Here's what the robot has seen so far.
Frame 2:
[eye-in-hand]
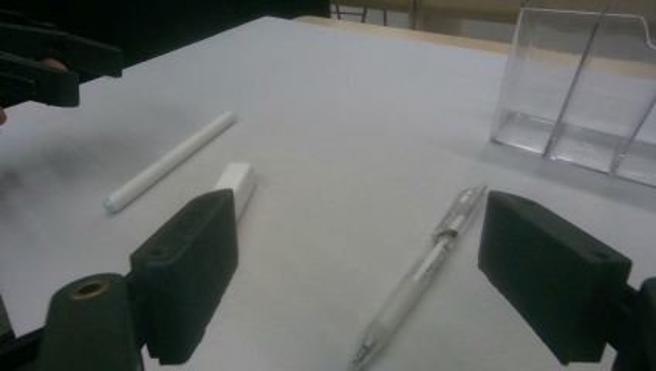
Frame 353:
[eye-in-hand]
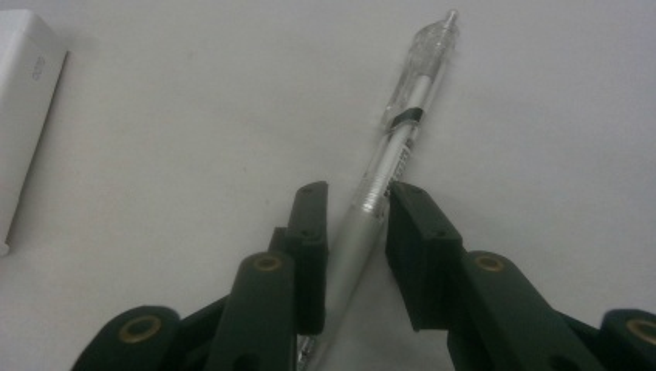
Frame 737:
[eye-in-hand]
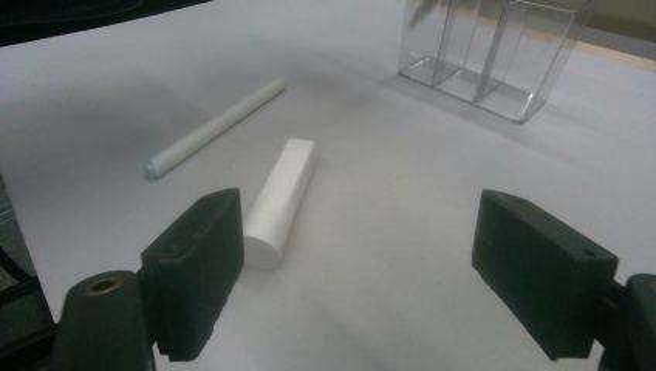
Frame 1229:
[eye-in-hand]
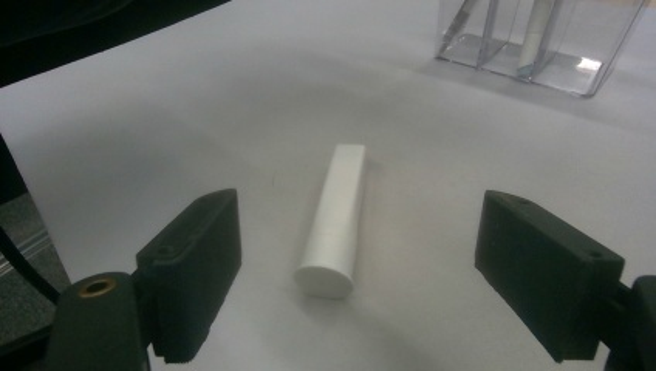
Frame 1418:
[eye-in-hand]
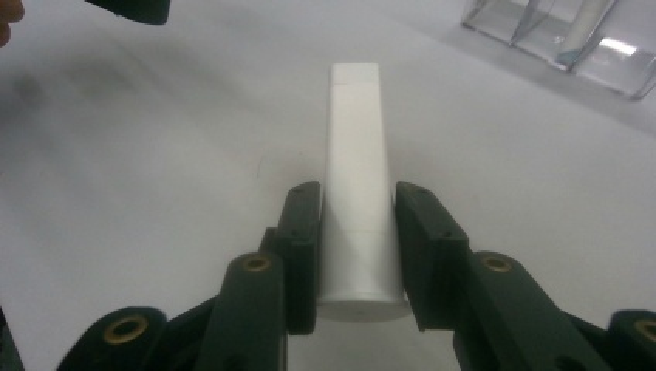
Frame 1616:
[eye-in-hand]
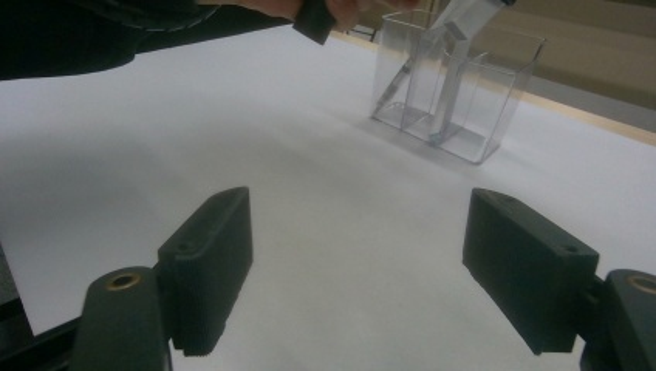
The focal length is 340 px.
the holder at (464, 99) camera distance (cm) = 28.4
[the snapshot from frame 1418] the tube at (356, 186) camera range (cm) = 8.3
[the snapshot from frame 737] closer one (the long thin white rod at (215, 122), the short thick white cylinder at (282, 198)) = short thick white cylinder
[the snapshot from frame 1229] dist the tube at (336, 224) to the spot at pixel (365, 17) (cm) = 31.4
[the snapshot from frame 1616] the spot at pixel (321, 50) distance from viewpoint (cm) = 53.6
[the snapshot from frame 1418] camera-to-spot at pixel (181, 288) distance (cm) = 14.2
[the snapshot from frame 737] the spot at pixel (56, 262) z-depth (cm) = 18.1
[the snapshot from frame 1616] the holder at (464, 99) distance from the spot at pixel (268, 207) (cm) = 18.7
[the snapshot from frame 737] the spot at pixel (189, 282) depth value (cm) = 6.6
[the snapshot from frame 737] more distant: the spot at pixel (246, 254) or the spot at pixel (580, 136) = spot at pixel (580, 136)
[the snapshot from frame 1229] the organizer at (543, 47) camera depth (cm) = 23.6
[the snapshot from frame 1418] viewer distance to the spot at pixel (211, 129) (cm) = 19.5
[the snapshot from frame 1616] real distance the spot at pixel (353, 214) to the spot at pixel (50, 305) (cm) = 18.6
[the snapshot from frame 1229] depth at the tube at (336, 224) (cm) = 15.9
